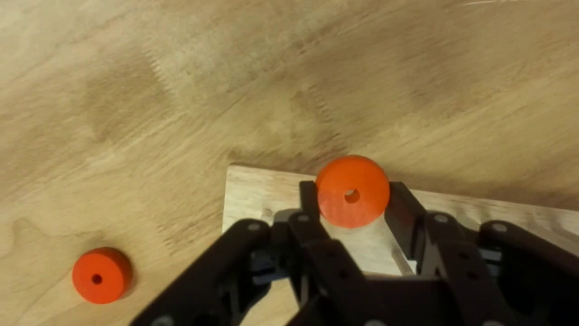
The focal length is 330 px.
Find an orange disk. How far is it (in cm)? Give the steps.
Position in the image: (353, 184)
Opposite edges: (348, 155), (358, 227)
Size in pixels = √((358 − 348)² + (227 − 155)²) = 73 px
Physical size ≈ 3.6 cm
Distance = focal length × physical size / size in pixels = 330 × 3.6 / 73 = 16.3 cm
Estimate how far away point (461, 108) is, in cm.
19.6
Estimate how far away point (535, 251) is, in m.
0.105
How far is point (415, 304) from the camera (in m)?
0.086
